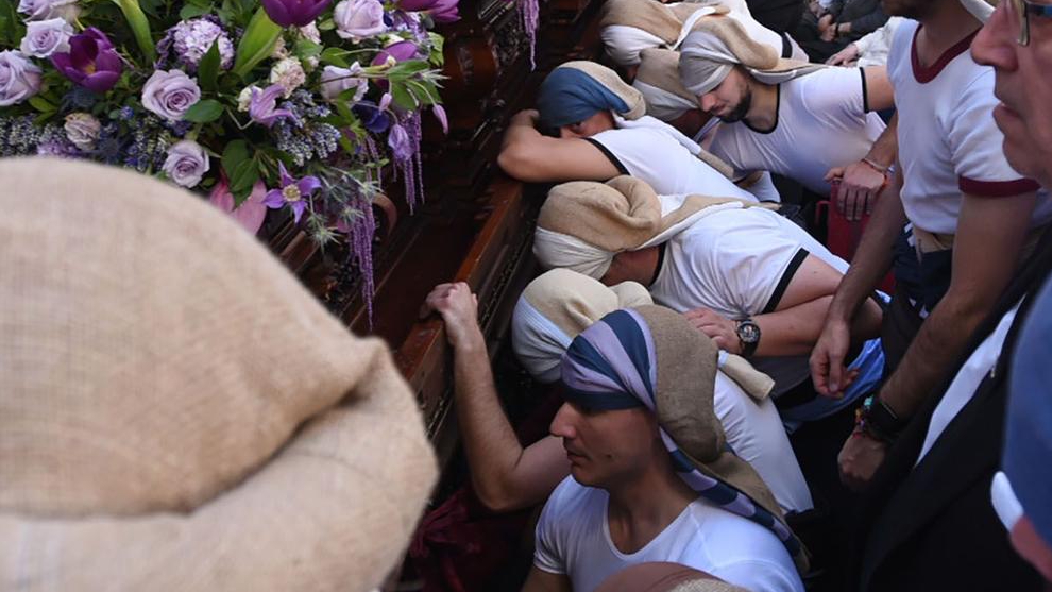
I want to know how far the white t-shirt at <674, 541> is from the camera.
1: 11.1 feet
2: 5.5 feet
2
